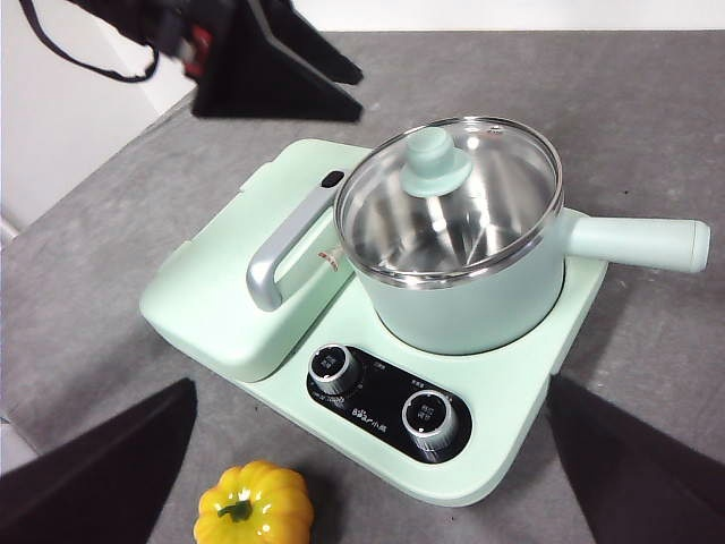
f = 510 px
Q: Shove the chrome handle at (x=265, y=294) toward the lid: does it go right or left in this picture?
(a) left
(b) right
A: (b)
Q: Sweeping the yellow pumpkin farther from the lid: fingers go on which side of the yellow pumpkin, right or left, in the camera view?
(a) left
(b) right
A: (b)
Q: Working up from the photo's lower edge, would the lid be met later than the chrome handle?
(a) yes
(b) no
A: (a)
